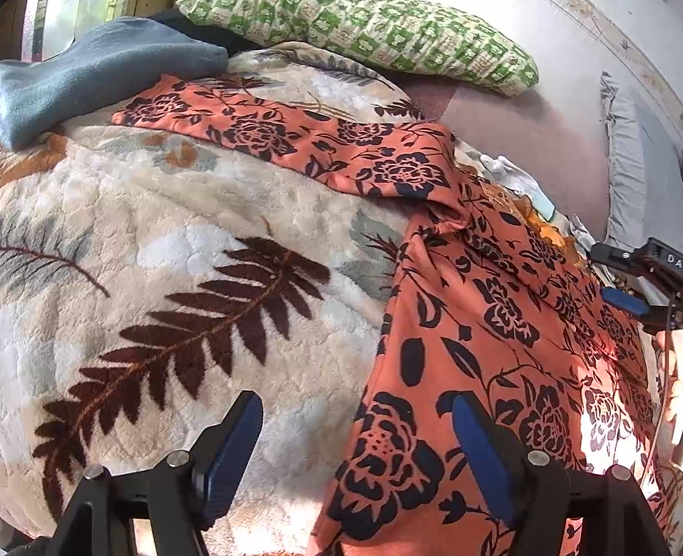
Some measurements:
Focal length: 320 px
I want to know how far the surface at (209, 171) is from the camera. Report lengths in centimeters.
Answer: The surface at (209, 171) sits 22.5 centimeters from the camera.
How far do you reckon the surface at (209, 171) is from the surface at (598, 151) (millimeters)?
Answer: From the surface at (209, 171) to the surface at (598, 151) it is 776 millimeters.
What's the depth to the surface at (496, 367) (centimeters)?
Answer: From where the picture was taken, the surface at (496, 367) is about 17.9 centimeters away.
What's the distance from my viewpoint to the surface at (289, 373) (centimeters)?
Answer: The z-distance from the camera to the surface at (289, 373) is 15.2 centimeters.
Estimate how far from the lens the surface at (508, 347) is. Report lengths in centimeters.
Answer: The depth of the surface at (508, 347) is 19.7 centimeters.
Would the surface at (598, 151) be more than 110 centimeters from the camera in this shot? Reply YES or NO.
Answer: NO.
